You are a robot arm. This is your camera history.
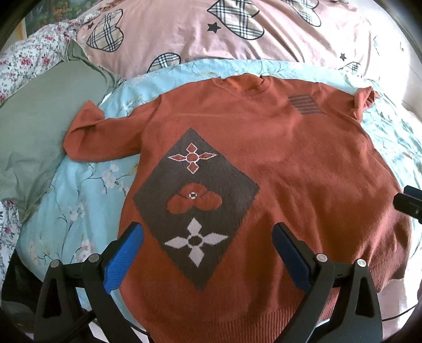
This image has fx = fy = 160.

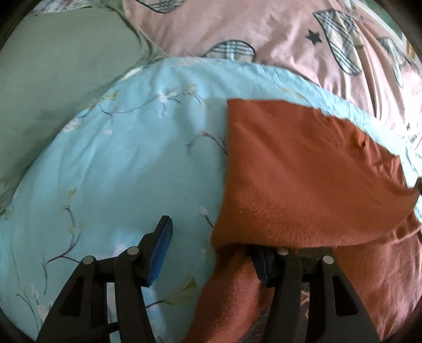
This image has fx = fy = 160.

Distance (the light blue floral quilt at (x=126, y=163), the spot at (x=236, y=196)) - 119 mm.
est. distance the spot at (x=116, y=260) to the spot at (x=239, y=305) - 77 mm.
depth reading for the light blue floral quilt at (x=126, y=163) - 159 mm.
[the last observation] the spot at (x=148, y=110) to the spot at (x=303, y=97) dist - 311 mm.
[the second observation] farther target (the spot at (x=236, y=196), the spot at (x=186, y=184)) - The spot at (x=186, y=184).
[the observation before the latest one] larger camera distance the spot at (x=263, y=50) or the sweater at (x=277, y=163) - The spot at (x=263, y=50).
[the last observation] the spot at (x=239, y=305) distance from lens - 78 mm.
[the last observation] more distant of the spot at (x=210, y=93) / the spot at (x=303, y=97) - The spot at (x=303, y=97).
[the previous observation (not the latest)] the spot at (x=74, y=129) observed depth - 298 mm.
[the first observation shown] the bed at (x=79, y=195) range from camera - 244 mm.
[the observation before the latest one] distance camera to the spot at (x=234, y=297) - 136 mm.
